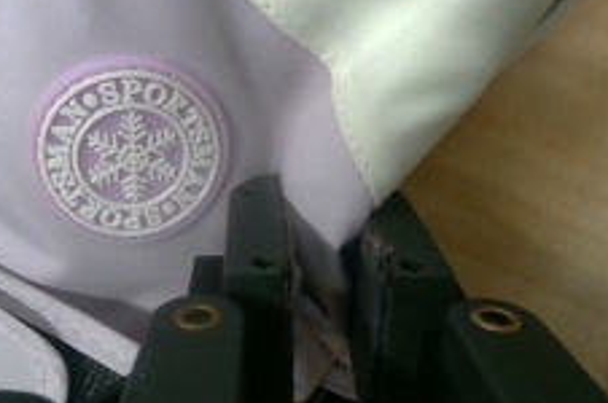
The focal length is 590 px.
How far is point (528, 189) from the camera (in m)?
0.158
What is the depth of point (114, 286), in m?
0.091
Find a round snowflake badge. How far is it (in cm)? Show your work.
Position in the image: (130, 151)
Edges: (68, 91), (192, 214)
Apparent size = √((192 − 68)² + (214 − 91)²) = 175 px
Real size ≈ 2.5 cm
Depth = focal length × real size / apparent size = 590 × 2.5 / 175 = 8.4 cm
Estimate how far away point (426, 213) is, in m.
0.165
